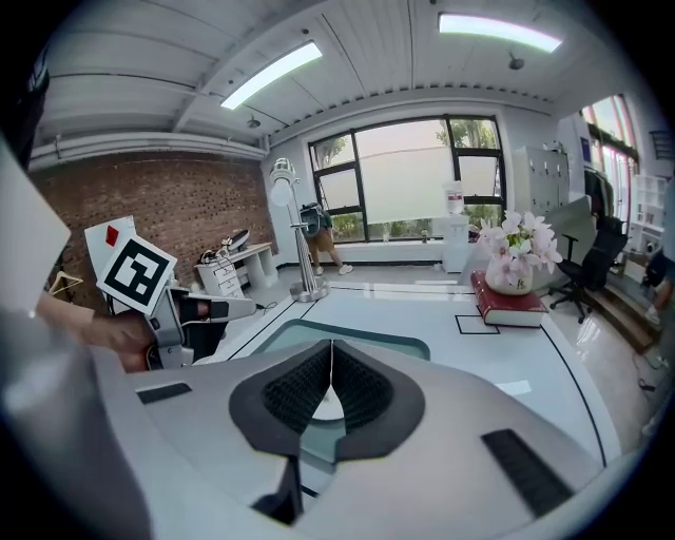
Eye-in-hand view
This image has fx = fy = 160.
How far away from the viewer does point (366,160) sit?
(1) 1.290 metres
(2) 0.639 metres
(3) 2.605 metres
3

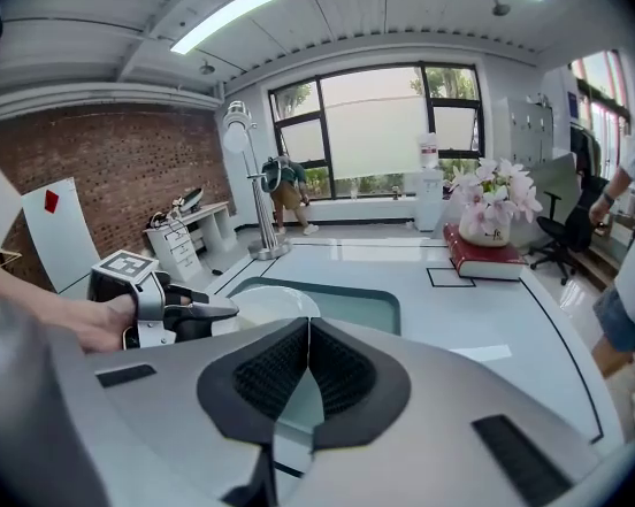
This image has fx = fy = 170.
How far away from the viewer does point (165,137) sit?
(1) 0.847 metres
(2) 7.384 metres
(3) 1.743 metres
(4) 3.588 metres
3

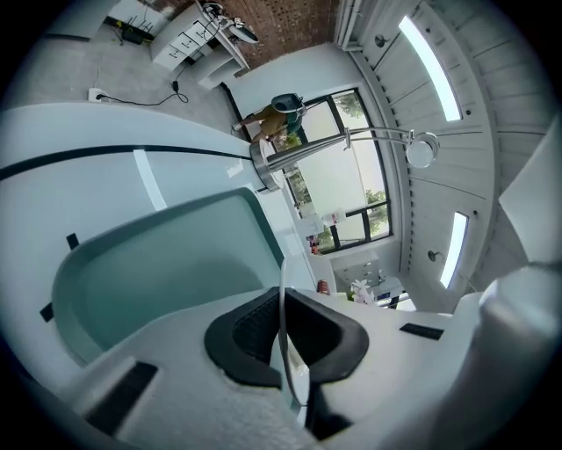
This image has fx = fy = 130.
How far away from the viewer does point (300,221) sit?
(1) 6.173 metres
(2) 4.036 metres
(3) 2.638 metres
3

